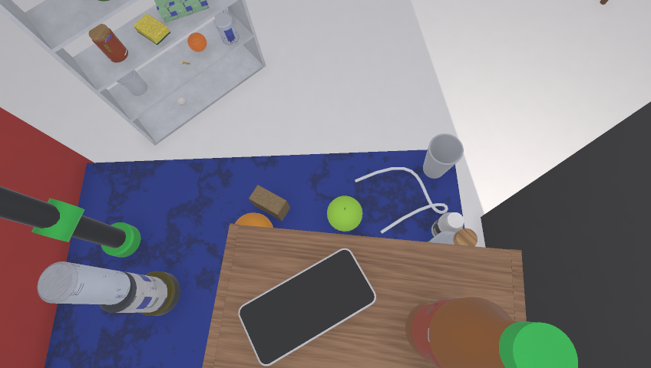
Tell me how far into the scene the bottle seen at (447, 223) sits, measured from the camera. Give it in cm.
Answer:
67.5
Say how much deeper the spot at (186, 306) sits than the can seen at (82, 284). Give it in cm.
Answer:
25.0
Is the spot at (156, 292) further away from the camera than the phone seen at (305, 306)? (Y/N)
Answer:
Y
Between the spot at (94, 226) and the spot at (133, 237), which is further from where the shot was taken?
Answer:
spot at (133, 237)
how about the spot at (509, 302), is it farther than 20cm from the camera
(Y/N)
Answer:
Y
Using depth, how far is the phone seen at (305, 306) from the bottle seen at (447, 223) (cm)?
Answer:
37.5
